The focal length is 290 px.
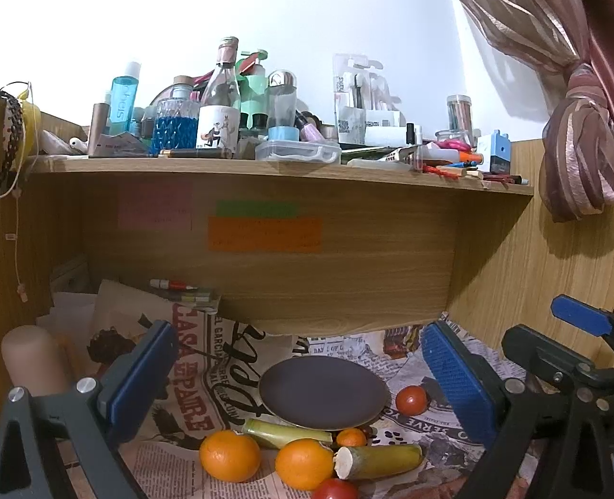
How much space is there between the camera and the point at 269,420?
13.91 inches

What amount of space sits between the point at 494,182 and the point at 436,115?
0.290 metres

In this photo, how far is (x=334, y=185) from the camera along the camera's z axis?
53.0cm

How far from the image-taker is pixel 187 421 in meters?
0.326

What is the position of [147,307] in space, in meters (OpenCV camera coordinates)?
(-0.229, 0.085, 0.373)

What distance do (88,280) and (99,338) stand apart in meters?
0.178

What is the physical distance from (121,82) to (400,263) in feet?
1.986

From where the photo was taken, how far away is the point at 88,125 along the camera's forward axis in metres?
0.405

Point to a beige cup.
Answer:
(35,360)

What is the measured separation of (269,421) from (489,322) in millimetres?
436

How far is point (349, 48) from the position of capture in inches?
19.49

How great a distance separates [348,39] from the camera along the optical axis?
1.607 ft

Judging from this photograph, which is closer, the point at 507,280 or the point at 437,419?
the point at 437,419

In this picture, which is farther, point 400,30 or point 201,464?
point 400,30

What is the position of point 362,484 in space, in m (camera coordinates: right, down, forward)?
(0.063, 0.260, 0.242)

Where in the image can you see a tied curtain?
(587, 136)

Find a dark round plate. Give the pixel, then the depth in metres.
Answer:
(324, 391), 0.423 metres

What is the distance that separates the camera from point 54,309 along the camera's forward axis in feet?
1.071

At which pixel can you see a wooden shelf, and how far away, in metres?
(252, 167), 0.288 metres

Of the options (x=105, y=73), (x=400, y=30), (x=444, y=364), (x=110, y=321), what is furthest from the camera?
(x=400, y=30)

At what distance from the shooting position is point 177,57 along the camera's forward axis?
1.411ft
